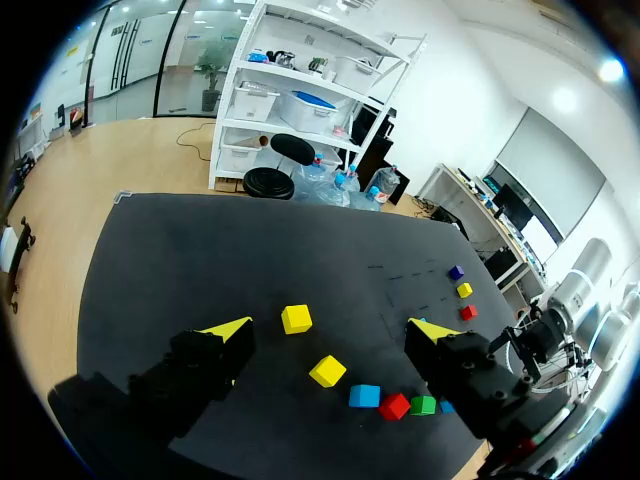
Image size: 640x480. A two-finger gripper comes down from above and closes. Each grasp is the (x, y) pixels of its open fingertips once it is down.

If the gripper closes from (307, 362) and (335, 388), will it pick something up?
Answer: Yes

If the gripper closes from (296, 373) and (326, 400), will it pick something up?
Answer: No

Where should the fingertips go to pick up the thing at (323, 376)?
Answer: [[309, 359], [339, 385]]

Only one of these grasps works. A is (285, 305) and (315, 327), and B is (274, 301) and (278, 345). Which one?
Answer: A

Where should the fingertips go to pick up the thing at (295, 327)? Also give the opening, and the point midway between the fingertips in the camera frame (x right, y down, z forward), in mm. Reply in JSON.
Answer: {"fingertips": [[288, 304], [300, 341]], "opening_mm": 56, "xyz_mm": [-48, 106, 271]}

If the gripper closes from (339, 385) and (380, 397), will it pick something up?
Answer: Yes

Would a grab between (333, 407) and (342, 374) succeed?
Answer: No

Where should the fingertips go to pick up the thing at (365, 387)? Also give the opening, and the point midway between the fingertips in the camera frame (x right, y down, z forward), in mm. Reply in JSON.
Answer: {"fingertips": [[360, 372], [363, 422]], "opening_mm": 77, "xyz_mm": [44, 207, 228]}

